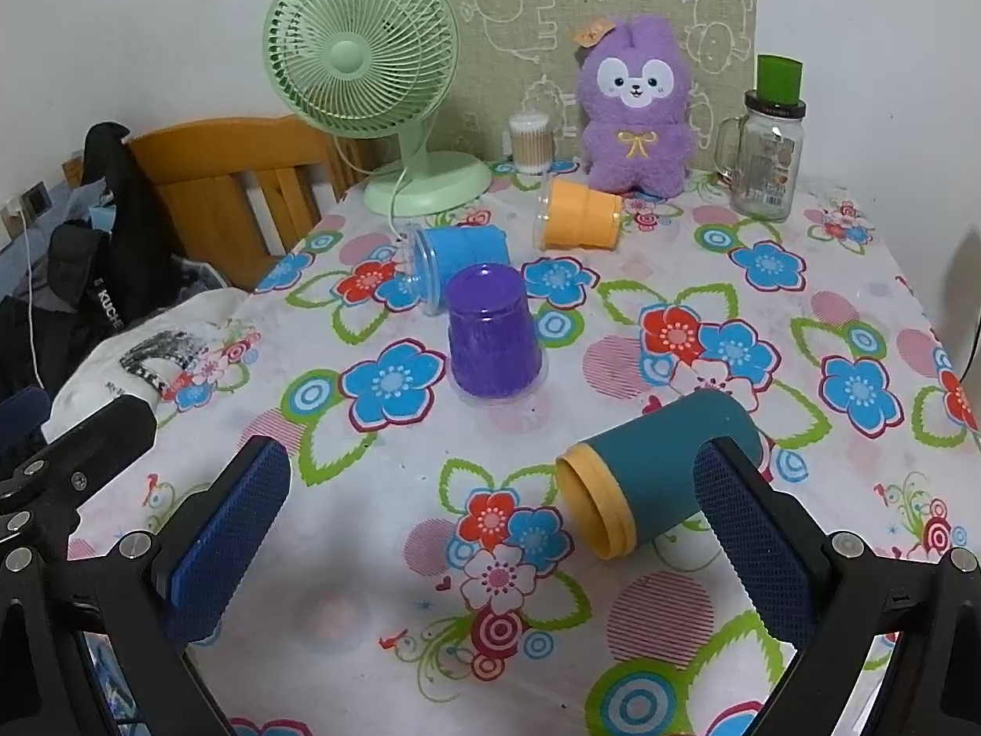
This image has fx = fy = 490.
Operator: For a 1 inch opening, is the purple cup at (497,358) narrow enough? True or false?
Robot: False
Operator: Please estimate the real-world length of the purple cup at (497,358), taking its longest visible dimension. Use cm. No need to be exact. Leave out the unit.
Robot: 10
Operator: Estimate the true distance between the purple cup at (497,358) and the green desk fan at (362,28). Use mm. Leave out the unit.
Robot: 348
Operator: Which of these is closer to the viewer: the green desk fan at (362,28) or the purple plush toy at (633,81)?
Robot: green desk fan
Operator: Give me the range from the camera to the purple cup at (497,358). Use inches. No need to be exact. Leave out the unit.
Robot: 13
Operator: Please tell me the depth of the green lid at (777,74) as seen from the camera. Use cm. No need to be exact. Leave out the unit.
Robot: 40
